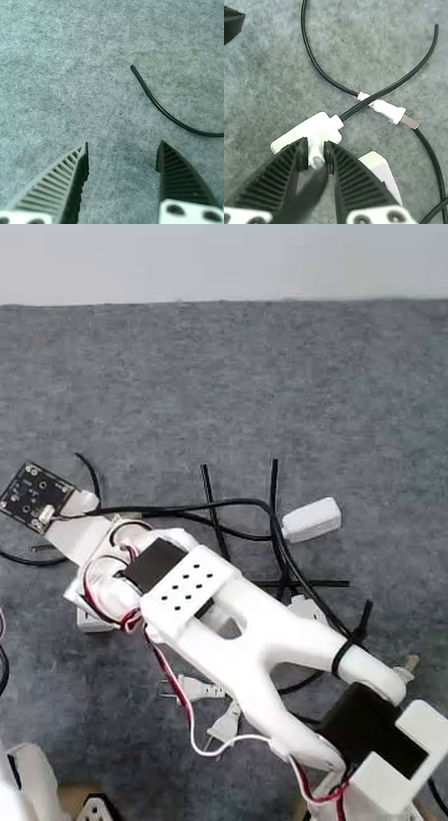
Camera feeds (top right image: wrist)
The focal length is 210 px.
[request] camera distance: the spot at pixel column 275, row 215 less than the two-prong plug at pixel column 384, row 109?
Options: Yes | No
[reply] Yes
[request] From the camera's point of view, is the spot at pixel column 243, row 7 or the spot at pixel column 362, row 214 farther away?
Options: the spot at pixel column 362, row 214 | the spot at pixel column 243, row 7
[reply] the spot at pixel column 243, row 7
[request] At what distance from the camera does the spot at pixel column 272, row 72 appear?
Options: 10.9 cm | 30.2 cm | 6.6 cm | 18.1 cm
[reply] 18.1 cm
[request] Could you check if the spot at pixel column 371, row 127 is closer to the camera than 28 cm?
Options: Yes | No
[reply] Yes
